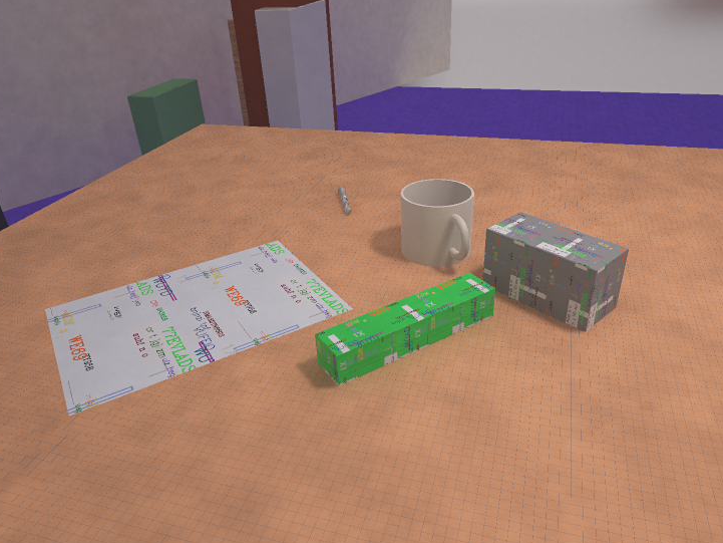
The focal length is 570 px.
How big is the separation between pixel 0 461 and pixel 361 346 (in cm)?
31.5

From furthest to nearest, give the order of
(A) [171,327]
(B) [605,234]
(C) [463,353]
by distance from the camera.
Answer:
(B) [605,234] → (A) [171,327] → (C) [463,353]

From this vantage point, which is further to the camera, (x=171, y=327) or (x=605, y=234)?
(x=605, y=234)

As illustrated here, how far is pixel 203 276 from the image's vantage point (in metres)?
0.721

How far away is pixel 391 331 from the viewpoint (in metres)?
0.538

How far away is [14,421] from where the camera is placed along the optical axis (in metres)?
0.513

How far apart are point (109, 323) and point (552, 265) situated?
0.487 meters

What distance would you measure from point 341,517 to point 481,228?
19.48 inches

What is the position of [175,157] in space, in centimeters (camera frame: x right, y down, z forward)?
(-36.9, -22.8, 114.0)

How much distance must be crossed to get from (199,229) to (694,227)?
701mm

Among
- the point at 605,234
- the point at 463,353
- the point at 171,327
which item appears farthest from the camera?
the point at 605,234

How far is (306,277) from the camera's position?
0.706 metres

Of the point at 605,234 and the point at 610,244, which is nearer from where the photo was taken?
the point at 610,244

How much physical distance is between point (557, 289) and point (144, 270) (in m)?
0.510

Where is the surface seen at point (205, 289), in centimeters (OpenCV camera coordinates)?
(-19.0, 2.2, 69.3)

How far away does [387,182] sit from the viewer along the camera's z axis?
96.9 cm

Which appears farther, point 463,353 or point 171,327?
point 171,327

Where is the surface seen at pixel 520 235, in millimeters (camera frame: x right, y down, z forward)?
(174, -39, 615)

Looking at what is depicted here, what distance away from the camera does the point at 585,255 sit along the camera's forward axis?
570 mm

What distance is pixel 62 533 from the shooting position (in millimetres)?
410

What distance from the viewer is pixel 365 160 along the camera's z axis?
3.516 feet

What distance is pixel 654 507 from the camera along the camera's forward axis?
0.401 metres

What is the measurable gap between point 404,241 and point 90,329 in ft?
1.252
